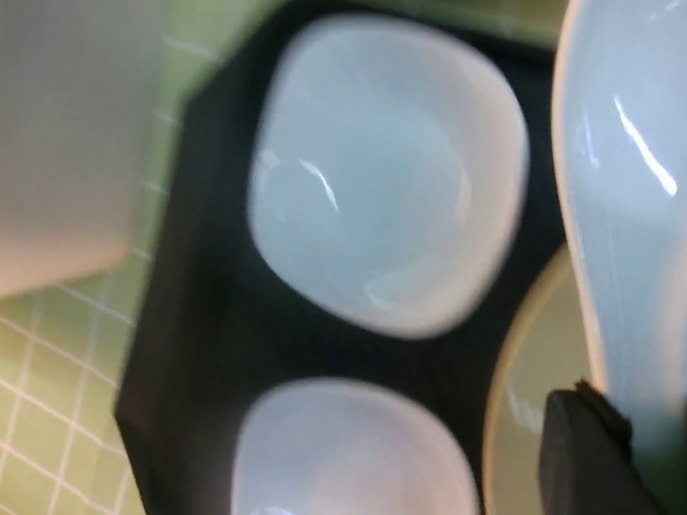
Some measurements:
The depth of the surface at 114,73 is 341 millimetres.
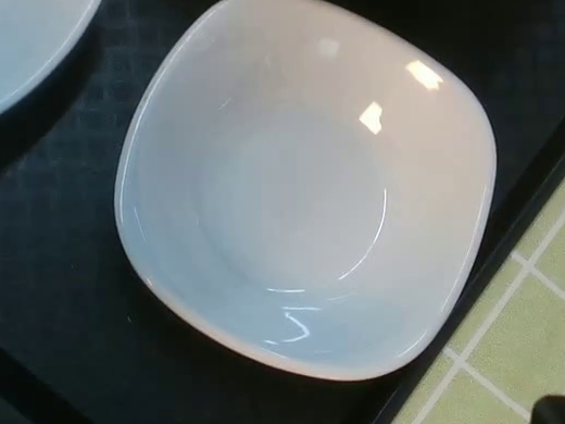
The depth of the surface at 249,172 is 354 millimetres.
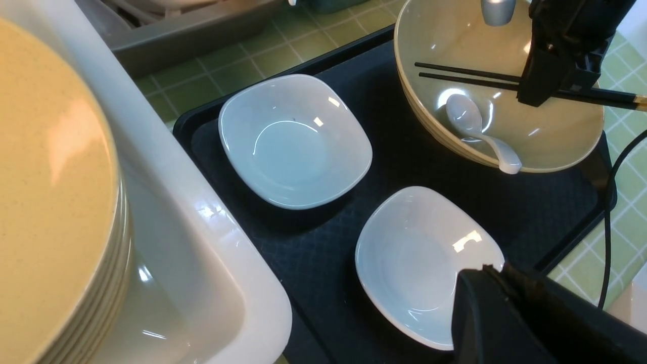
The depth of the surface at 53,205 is 225 millimetres.
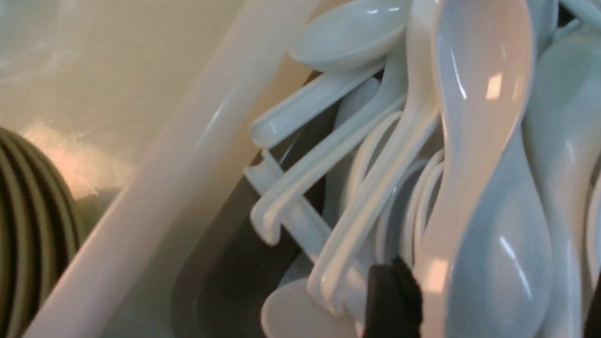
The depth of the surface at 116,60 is 289 millimetres.
